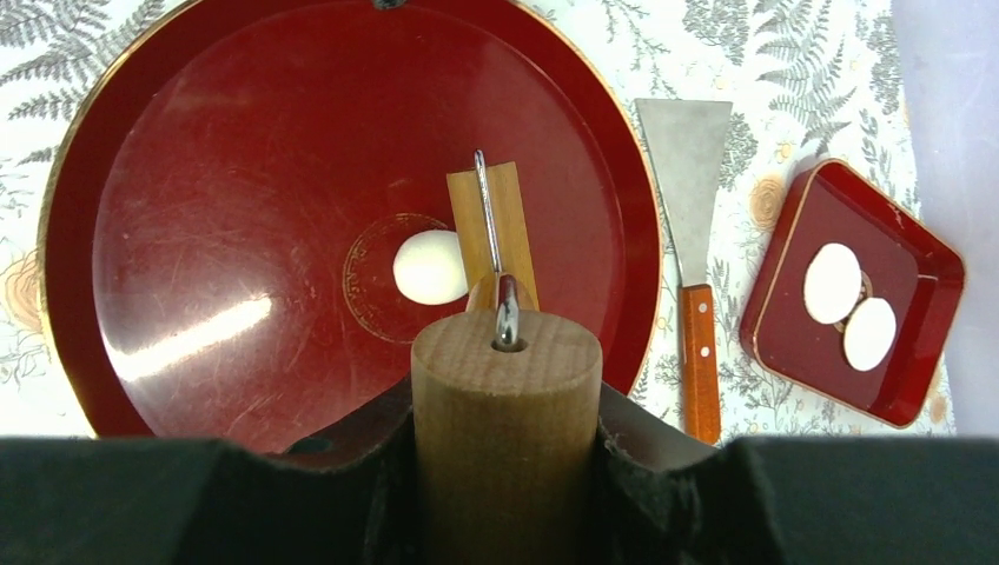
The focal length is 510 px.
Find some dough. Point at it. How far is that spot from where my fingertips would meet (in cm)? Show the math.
Where the fingertips would meet: pixel (501, 351), depth ≈ 14.9 cm
Dough: pixel (428, 267), depth ≈ 27.9 cm
Ahead = object depth - fingertip depth = 27.9 - 14.9 = 13.0 cm
Right of the fingertips ≈ -4.1 cm
Down from the fingertips ≈ -3.0 cm
Straight-line distance = √(ahead² + right² + down²) = √(13.0² + (-4.1)² + (-3.0)²) = 14.0 cm
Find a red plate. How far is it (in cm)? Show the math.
Pixel: (282, 120)
Edge pixels: (47, 225), (657, 225)
Size in the image = 657 - 47 = 610 px
Real size ≈ 29.6 cm
Distance = focal length · real size / size in the image = 510 · 29.6 / 610 = 24.7 cm
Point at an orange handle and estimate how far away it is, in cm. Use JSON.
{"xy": [702, 406], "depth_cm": 35.3}
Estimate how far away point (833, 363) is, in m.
0.429
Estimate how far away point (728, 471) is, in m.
0.034
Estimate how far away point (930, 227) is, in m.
0.466
